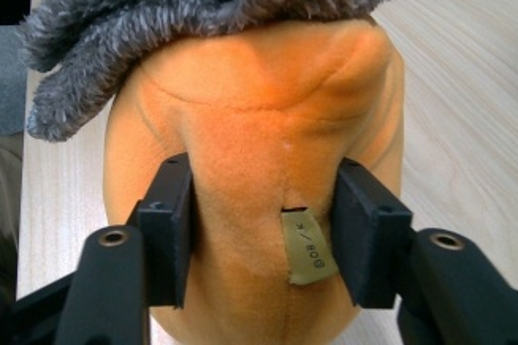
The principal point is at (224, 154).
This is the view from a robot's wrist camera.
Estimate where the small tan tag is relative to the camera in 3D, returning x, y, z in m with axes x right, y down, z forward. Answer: (0.019, 0.021, 0.080)
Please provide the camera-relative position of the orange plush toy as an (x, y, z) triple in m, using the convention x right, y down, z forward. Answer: (0.008, 0.002, 0.076)
